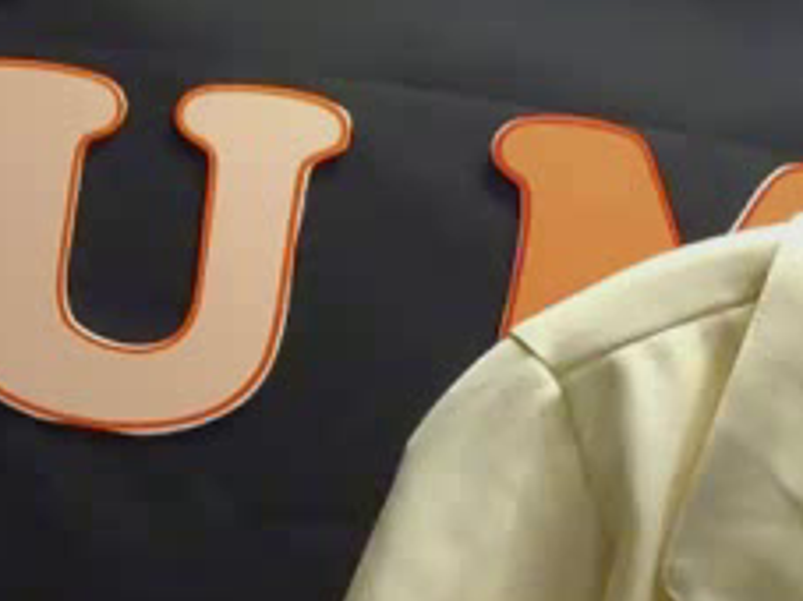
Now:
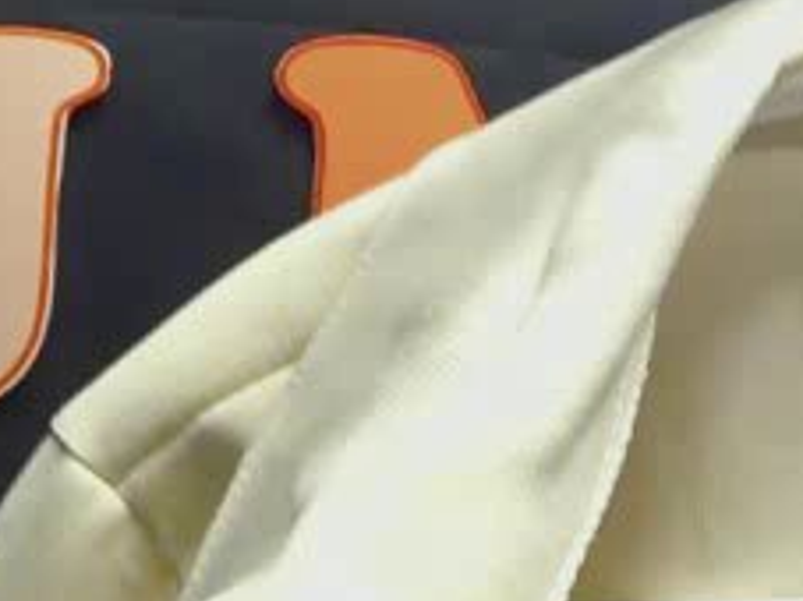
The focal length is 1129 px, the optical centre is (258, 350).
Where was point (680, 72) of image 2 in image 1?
out of view
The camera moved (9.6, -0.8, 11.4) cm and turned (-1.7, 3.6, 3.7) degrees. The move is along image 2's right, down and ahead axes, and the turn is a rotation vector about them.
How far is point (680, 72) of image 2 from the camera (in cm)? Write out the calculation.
In image 1: out of view, so can't triangulate
Depth ~ 14.8 cm
